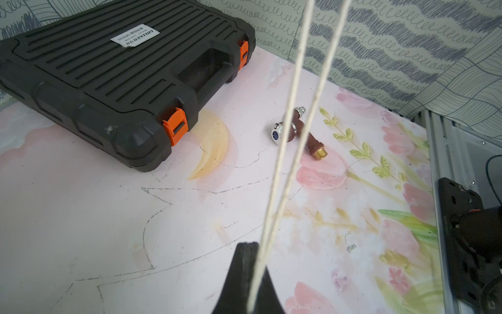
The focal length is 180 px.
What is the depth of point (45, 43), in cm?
25.8
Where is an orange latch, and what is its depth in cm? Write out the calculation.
Pixel: (176, 124)
Endpoints: (165, 130), (187, 121)
Apparent size = √((187 - 165)² + (130 - 121)²) = 24 px
True size ≈ 3.6 cm
Distance from the camera = focal length × true size / apparent size = 180 × 3.6 / 24 = 27.0 cm
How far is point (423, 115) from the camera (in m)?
0.465
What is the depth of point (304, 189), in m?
0.296
